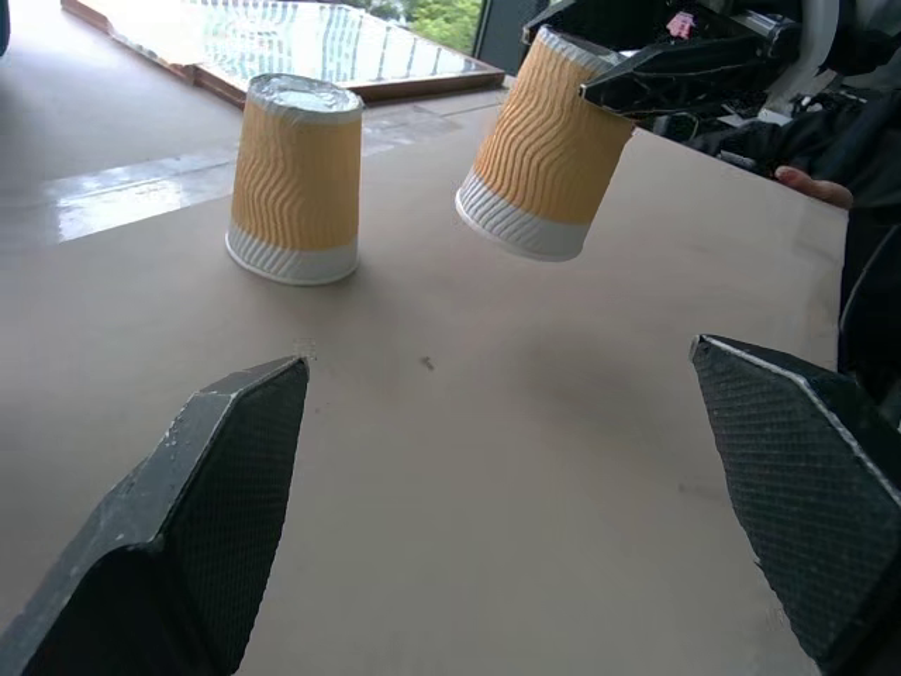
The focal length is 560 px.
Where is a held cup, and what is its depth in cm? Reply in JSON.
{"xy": [545, 147], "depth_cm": 24.0}
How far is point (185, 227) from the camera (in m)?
0.296
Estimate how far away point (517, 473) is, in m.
0.213
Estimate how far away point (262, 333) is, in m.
0.243
